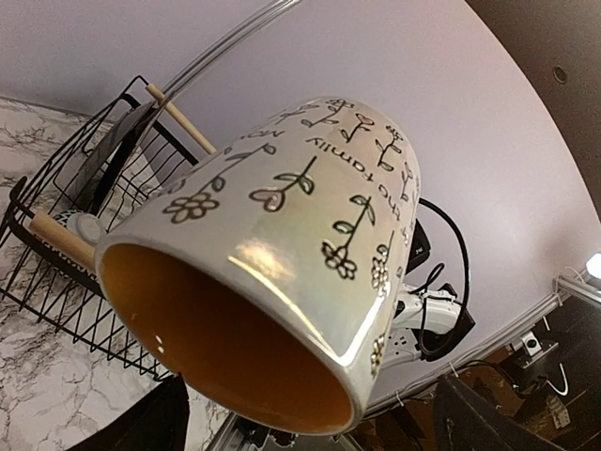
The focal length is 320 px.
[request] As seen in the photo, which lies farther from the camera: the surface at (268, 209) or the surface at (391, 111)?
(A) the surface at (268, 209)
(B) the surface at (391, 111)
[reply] (B) the surface at (391, 111)
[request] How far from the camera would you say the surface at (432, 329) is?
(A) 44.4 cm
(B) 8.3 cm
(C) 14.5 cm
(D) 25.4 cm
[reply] (A) 44.4 cm
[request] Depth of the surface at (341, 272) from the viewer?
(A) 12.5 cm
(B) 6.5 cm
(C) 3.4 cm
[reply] (B) 6.5 cm
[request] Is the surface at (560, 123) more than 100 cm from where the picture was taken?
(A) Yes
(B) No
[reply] (A) Yes
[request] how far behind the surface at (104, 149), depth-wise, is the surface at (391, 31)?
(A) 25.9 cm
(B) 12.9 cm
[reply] (A) 25.9 cm
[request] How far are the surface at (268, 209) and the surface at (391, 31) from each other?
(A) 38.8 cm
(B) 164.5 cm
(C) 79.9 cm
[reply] (C) 79.9 cm
